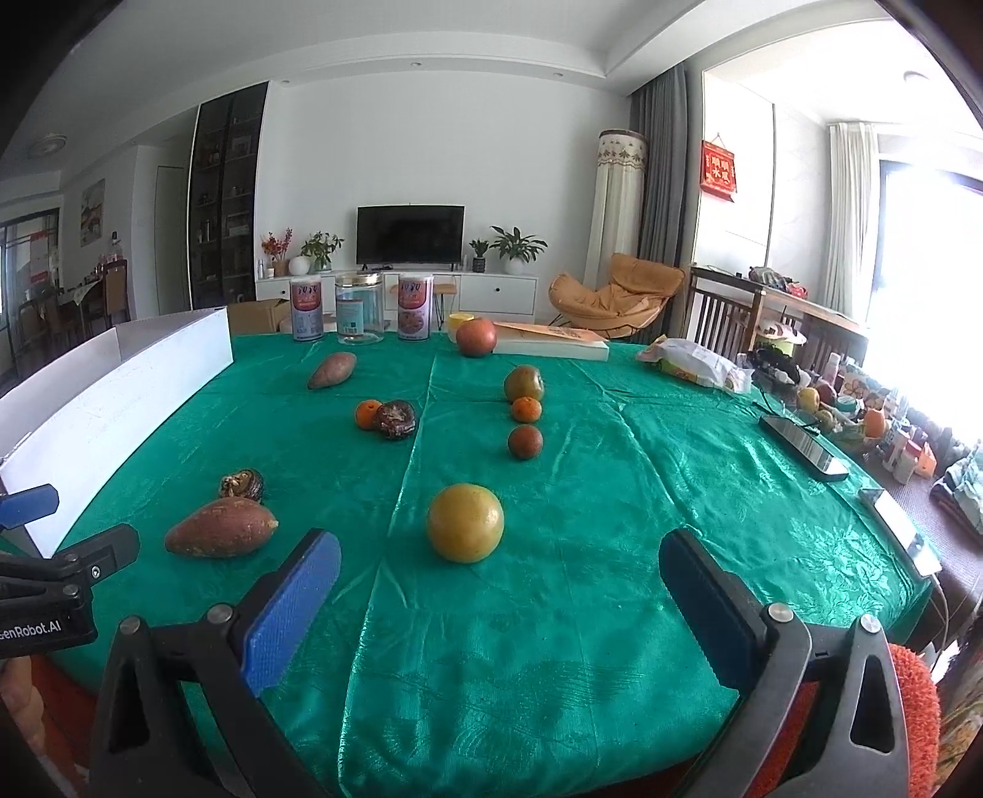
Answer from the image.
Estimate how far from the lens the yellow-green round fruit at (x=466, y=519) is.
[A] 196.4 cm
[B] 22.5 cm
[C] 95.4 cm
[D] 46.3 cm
B
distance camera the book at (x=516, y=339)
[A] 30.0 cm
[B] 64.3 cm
B
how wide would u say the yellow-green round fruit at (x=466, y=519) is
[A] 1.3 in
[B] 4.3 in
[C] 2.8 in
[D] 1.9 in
D
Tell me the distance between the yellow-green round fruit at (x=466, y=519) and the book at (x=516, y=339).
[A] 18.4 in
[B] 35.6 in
A
